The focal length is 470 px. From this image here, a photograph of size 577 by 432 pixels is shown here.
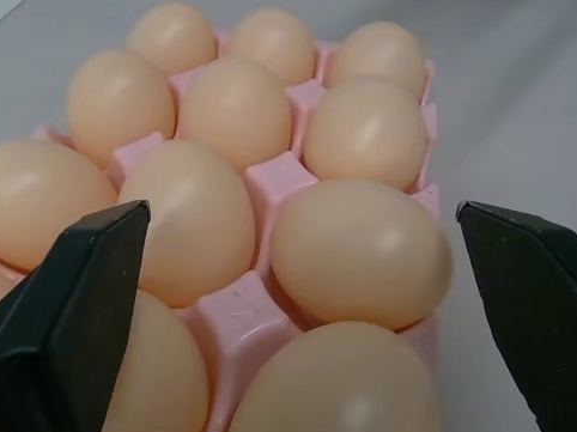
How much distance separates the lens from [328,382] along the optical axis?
0.088 meters

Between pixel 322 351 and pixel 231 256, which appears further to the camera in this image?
pixel 231 256

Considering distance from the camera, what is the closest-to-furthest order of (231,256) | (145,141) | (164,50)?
(231,256) < (145,141) < (164,50)

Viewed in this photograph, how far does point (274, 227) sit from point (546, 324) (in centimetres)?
6.4

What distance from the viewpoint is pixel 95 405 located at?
70mm

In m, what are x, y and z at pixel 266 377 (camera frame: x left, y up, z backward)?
(0.004, -0.032, -0.093)

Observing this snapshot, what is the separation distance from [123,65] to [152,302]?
0.095 meters

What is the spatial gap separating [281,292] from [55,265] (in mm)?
65

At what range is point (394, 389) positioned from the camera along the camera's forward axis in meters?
0.090

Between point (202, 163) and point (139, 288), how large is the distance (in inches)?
1.45

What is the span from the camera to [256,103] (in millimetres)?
151

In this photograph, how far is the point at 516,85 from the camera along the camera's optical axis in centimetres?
22.8

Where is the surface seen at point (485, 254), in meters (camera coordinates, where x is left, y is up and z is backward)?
(-0.038, -0.007, -0.094)

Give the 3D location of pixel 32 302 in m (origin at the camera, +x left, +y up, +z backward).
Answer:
(0.035, -0.012, -0.062)

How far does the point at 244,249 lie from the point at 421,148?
0.065 m

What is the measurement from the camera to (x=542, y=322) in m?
0.077

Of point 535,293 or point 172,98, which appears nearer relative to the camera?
point 535,293

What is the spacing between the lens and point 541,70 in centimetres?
23.5

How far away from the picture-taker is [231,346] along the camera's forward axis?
4.17 inches

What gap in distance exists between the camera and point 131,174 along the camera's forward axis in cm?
12.3

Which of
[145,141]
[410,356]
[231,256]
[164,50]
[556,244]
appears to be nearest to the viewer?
[556,244]

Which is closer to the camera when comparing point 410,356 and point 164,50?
point 410,356

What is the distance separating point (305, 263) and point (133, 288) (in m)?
0.038
